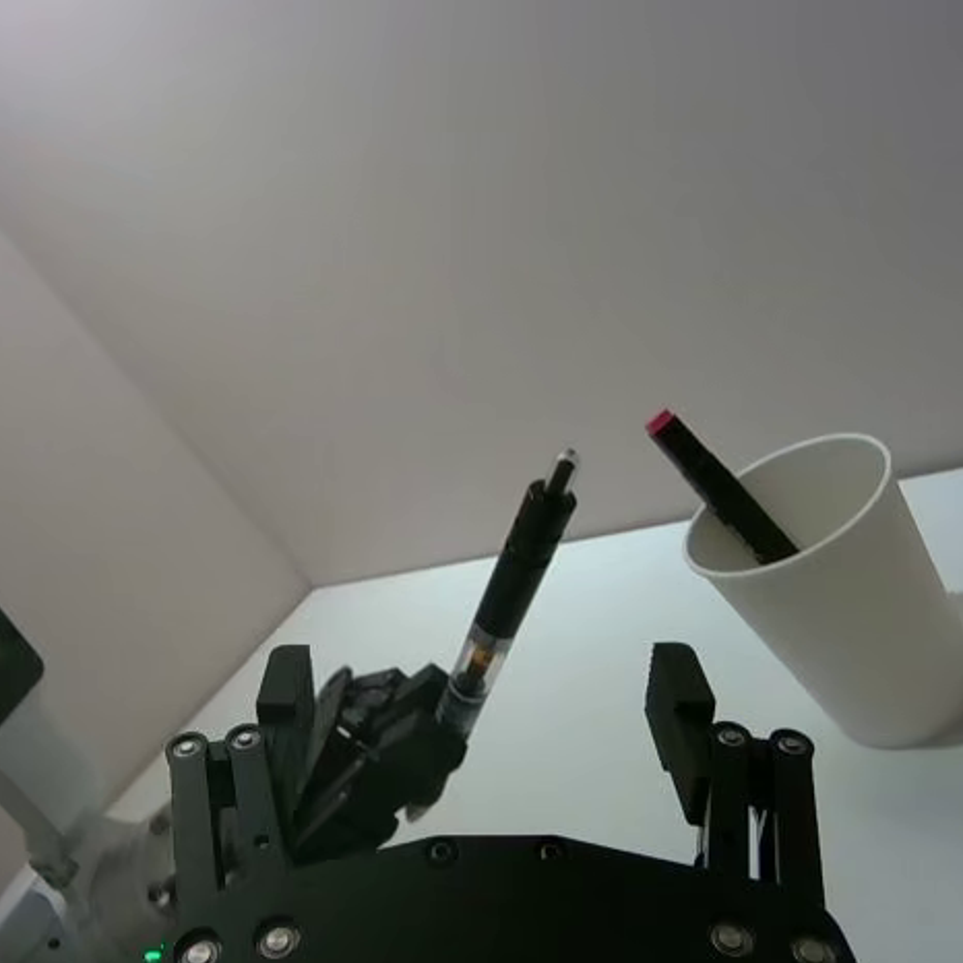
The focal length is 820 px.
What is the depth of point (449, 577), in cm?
82.7
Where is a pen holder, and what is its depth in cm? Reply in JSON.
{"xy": [854, 610], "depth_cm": 30.2}
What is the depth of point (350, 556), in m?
0.991
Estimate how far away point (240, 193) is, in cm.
66.2
